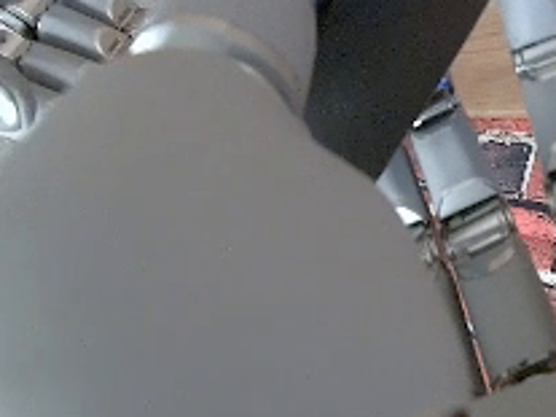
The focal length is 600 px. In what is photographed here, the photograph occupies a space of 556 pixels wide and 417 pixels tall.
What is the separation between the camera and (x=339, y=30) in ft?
0.378

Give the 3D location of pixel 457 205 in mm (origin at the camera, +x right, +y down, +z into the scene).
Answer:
(40, -1, 127)

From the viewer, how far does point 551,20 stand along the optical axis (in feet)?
0.383

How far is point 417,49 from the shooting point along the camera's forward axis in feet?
0.394

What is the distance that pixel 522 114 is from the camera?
0.591m

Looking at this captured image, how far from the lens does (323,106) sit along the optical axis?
4.79 inches

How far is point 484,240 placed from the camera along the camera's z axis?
121mm

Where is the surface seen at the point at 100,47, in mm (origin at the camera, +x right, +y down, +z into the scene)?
(-70, -63, 291)

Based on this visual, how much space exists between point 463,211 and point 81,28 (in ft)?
0.702

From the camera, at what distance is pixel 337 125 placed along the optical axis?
124 mm

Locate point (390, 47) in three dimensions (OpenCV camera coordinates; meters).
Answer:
(0.023, -0.030, 0.119)

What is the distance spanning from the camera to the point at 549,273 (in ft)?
1.759

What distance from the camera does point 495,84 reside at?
22.23 inches
